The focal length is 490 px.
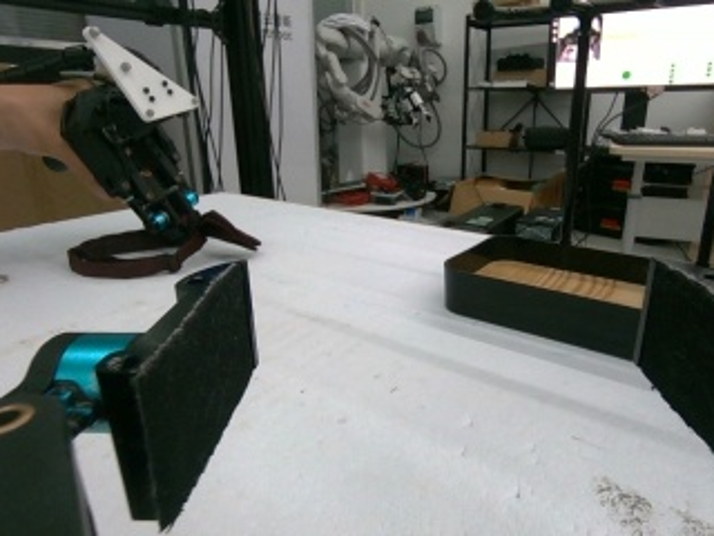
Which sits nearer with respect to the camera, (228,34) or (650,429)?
(650,429)

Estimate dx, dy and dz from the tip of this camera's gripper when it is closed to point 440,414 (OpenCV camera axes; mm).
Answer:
(20, 60, 105)

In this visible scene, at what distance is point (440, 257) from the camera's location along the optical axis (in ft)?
1.39

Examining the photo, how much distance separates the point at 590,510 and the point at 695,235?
1.83 m

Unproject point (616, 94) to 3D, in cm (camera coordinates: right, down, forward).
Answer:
(152.4, -101.6, 271.7)

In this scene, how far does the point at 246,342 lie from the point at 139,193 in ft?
1.25

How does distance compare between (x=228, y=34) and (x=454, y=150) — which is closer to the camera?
(x=228, y=34)

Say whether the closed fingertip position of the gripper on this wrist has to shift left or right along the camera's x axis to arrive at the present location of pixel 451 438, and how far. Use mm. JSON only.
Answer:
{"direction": "right", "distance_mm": 22}

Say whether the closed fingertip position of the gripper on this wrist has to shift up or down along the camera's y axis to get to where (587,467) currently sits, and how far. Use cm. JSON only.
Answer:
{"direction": "down", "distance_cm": 7.1}

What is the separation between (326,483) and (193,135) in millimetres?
2098

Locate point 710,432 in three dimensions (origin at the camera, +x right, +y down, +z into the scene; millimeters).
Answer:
(60, 28, 77)

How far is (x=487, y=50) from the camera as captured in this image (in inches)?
118.24

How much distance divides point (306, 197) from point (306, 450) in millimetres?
2459

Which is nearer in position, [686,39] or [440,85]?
[686,39]

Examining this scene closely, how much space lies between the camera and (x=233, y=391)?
0.09 m

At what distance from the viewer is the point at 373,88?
2.89 meters

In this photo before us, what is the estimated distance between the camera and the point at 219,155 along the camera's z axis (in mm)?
1602

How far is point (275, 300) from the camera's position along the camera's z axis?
0.35m

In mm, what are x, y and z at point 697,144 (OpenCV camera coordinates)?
(936, -342, 1256)

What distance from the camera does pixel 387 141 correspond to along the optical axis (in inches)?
135.65

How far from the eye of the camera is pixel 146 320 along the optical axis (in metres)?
0.33

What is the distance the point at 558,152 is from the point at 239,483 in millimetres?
3099

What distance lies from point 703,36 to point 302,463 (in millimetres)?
1756

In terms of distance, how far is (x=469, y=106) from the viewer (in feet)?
10.79

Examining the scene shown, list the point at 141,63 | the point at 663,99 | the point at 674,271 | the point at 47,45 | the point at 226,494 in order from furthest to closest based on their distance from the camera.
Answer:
the point at 663,99 → the point at 47,45 → the point at 141,63 → the point at 226,494 → the point at 674,271

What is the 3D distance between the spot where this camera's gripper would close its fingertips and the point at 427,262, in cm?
30.5

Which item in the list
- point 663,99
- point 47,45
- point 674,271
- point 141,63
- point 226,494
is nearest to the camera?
point 674,271
